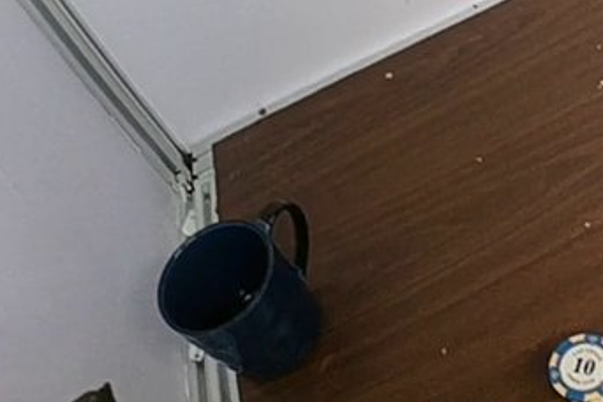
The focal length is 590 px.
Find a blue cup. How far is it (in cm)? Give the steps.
Location: (214, 270)
Endpoints: (226, 222), (248, 376)
Apparent span = √((248 - 226)² + (376 - 222)²) = 156 px
Actual span ≈ 10.7 cm
Depth = focal length · actual span / apparent span = 590 · 10.7 / 156 = 40.5 cm
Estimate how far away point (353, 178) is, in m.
0.51
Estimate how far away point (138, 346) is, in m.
0.41
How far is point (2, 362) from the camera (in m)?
0.28
